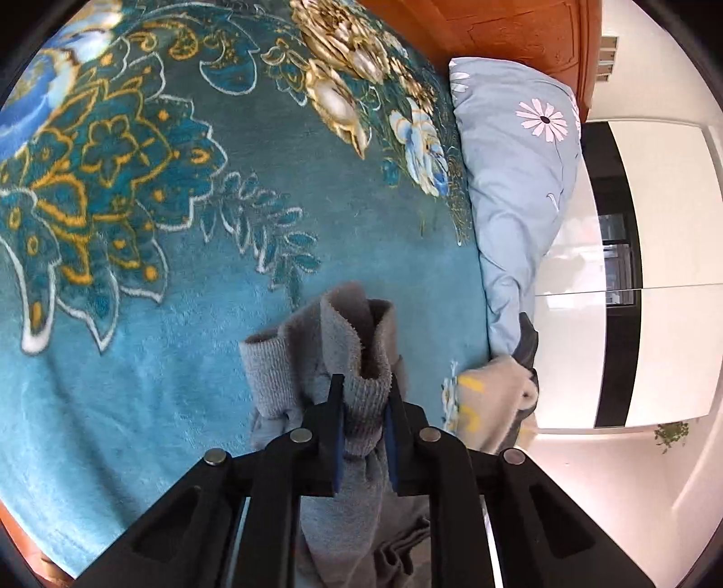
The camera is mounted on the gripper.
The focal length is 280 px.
pixel (462, 391) camera distance (centimeters): 41.4
camera depth of pixel (486, 350) (centimeters): 56.7
more remote of pixel (303, 334) and pixel (498, 125): pixel (498, 125)
pixel (303, 241) to pixel (392, 521) dist (centimeters): 28.1
depth order pixel (392, 521) vs pixel (303, 241) - farther: pixel (392, 521)
